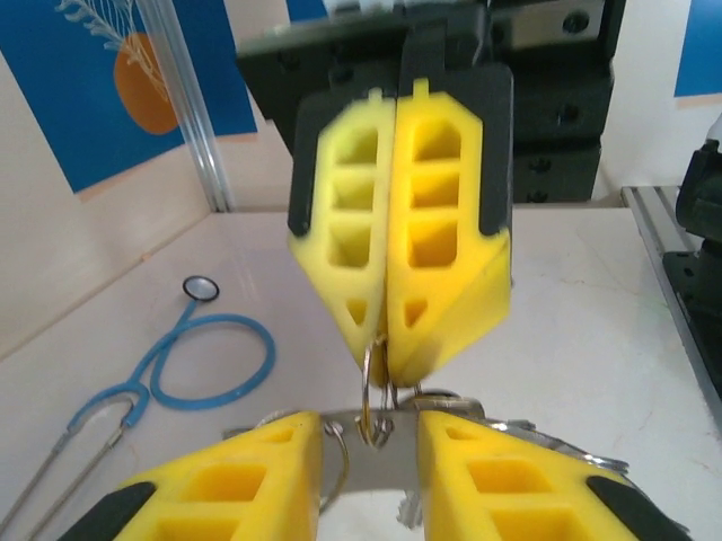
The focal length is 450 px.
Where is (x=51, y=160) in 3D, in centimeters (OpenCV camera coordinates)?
(-42.8, -15.1, 60.5)

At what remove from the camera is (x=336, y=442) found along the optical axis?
0.101 meters

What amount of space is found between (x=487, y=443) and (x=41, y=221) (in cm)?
69.8

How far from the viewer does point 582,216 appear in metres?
0.595

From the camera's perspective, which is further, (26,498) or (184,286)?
(184,286)

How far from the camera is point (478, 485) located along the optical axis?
0.236 ft

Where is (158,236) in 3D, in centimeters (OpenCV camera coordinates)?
(-36.0, -6.0, 78.3)

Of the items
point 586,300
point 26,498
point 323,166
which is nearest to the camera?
point 323,166

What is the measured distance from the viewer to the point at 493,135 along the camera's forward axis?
9.2 cm

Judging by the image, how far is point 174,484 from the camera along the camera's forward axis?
0.064 m

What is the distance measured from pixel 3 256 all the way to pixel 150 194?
0.837ft

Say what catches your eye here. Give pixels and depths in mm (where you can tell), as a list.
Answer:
- blue-tubed stethoscope (159, 352): 475 mm
- thin silver keyring (369, 372)

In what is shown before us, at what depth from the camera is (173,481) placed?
6.5 centimetres

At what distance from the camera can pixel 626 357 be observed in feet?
1.203

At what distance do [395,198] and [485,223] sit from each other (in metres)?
0.020

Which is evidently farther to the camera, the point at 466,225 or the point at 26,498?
the point at 26,498

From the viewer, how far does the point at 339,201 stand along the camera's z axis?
104 mm

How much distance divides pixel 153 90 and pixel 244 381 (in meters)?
0.597
